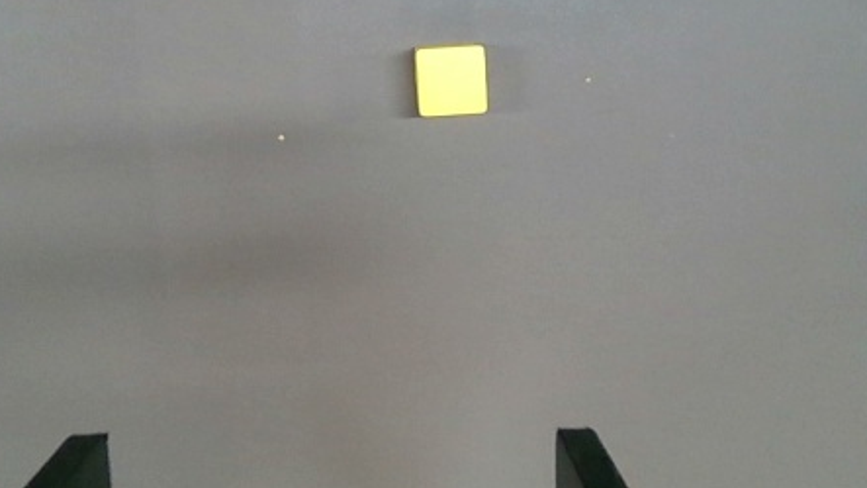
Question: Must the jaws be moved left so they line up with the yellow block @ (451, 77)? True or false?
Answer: false

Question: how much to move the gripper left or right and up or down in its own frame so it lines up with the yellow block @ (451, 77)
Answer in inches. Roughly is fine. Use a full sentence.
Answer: The alignment correction needed for the yellow block @ (451, 77) in the end effector's frame is 2 inches right and 3 inches up.

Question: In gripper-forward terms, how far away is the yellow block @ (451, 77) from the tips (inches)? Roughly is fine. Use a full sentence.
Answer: Only counting the approach direction, the yellow block @ (451, 77) is forward of the fingertip plane by 16 inches.

